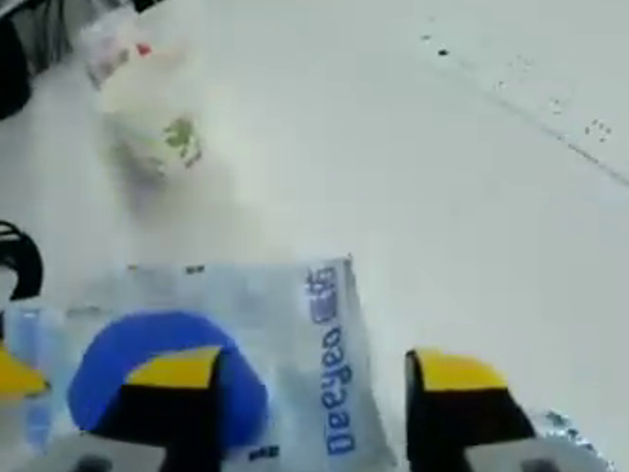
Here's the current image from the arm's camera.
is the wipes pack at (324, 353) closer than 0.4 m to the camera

yes

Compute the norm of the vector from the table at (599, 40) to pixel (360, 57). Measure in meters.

0.264

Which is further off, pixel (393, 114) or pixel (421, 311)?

pixel (393, 114)

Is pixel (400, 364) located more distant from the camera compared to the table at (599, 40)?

no

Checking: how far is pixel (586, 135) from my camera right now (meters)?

0.235

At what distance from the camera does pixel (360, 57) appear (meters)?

0.338

